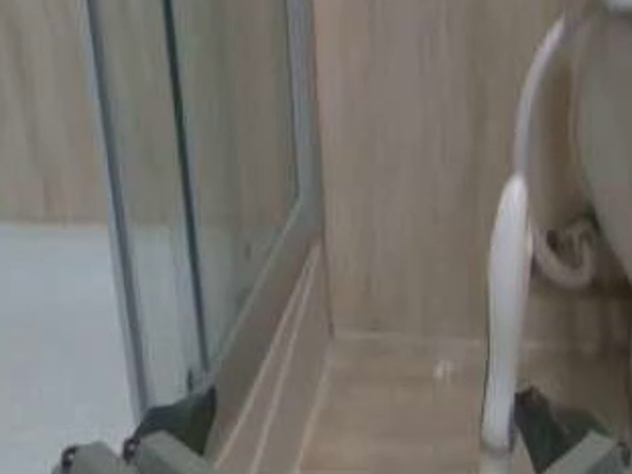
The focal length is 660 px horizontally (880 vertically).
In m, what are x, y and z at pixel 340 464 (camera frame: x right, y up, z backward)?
(0.026, -0.196, -0.771)

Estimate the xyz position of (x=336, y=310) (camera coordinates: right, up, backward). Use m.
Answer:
(0.026, -0.076, -0.938)

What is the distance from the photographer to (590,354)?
2.978 feet

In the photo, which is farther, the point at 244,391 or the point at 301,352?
the point at 301,352

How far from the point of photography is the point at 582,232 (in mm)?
883

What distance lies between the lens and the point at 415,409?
0.833 metres

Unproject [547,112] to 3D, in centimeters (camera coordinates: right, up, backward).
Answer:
(29.4, 12.0, -82.6)

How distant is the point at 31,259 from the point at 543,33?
0.798 meters

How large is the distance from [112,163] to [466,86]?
19.05 inches

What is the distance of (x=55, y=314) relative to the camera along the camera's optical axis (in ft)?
3.099

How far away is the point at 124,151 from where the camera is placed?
55.9 cm

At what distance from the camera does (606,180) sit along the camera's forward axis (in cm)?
66.9

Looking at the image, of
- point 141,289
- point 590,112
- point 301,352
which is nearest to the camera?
point 141,289

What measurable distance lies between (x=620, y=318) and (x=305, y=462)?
46.7 cm

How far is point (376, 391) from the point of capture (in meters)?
0.869

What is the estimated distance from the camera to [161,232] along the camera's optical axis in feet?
2.041

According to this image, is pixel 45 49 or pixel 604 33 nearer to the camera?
pixel 604 33

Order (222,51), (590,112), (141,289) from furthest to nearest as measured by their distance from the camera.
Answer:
(222,51) → (590,112) → (141,289)

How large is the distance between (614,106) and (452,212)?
0.947ft

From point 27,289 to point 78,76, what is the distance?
249mm

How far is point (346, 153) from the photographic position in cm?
88.7

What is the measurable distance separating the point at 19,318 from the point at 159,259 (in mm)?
434
